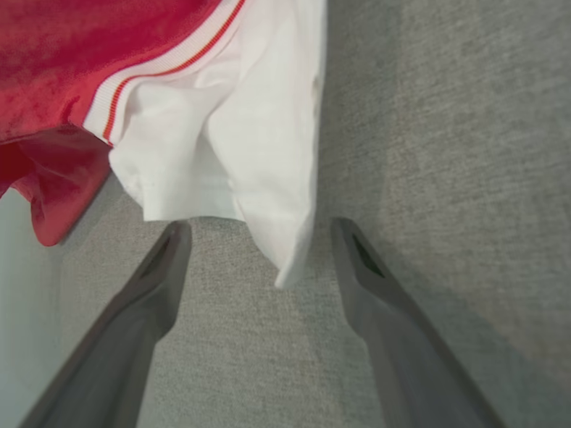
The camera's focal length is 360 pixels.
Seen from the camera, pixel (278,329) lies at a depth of 0.14 metres.
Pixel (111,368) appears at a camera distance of 0.06 metres.
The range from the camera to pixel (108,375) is 0.06 metres.
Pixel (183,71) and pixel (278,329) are 0.11 metres apart.
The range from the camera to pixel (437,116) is 0.10 metres.
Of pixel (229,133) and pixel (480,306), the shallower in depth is pixel (480,306).
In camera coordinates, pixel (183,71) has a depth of 0.15 metres.
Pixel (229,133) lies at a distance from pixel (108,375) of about 0.08 metres.
